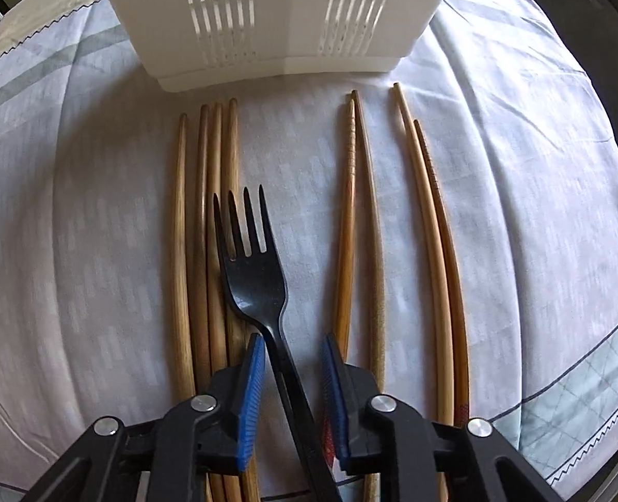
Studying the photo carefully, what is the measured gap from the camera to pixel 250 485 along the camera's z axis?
0.381ft

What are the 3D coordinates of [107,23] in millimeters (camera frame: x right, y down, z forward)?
(-135, -161, 144)

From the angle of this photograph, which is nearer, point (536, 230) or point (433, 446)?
point (433, 446)

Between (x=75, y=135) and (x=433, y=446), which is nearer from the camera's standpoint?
(x=433, y=446)

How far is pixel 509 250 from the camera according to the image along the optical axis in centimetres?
14.9

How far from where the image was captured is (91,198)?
0.128 metres

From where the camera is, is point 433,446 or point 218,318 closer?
point 433,446

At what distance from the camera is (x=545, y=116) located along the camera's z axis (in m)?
0.170

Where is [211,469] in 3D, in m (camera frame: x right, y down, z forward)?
(-0.023, 0.053, 0.061)

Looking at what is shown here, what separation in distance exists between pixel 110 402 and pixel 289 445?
87mm

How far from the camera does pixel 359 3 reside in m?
0.098

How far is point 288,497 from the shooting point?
0.390ft

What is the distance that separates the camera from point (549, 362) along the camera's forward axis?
144 millimetres

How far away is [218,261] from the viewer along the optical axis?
130mm

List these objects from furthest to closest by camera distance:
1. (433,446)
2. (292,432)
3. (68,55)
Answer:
(68,55) > (292,432) > (433,446)

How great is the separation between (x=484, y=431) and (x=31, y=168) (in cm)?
23.3

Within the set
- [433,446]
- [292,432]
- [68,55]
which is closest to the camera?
[433,446]

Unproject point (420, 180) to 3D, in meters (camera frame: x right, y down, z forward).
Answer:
(0.053, -0.034, 0.144)

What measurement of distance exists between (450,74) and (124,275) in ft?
0.696

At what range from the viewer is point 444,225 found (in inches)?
5.63

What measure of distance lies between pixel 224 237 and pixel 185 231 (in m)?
0.019

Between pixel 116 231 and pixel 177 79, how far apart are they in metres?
0.079

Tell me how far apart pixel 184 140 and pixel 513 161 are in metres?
0.183
